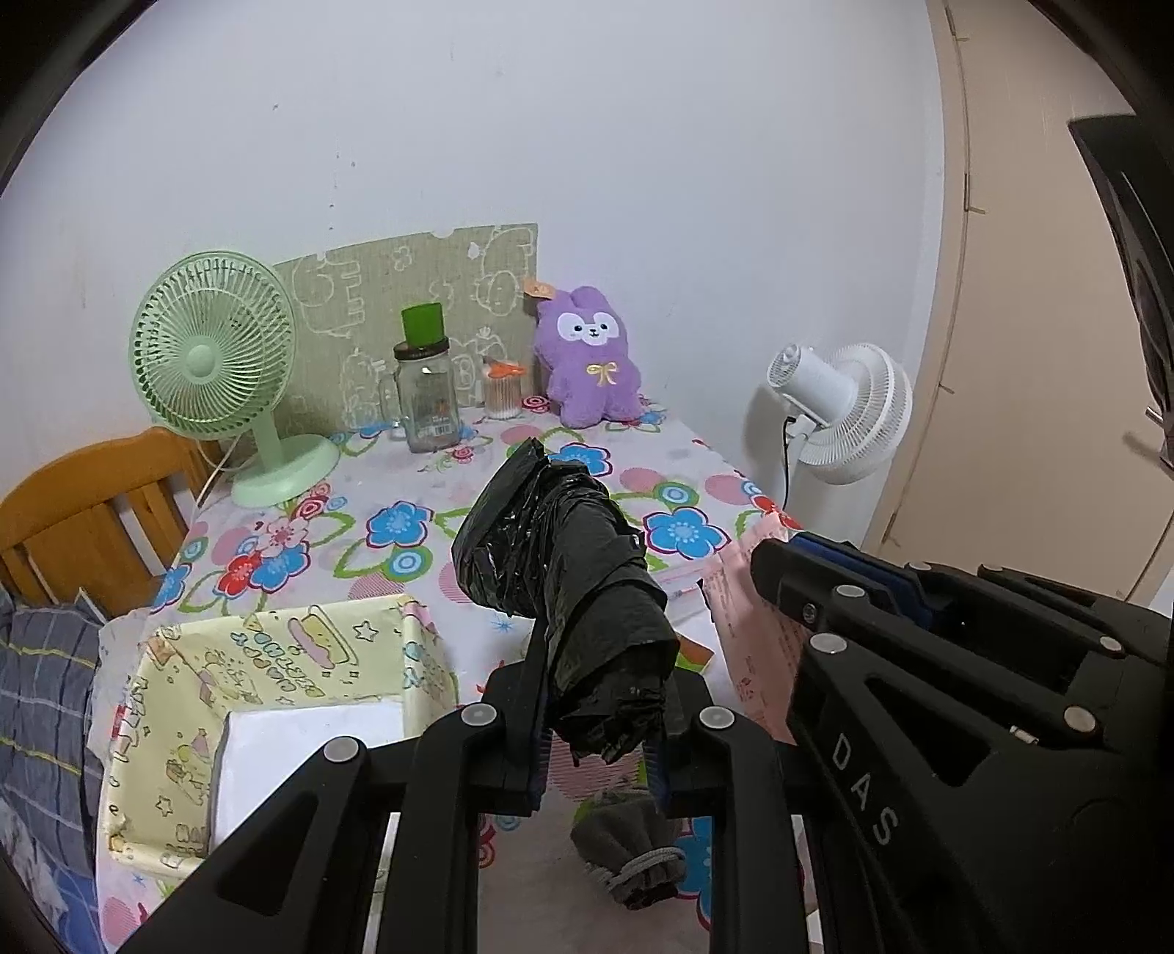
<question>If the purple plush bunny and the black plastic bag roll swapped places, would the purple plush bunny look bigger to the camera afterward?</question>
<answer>yes</answer>
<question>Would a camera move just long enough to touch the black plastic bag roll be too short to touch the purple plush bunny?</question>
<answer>yes</answer>
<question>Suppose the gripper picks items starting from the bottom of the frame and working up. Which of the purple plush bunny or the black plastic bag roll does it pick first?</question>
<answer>the black plastic bag roll</answer>
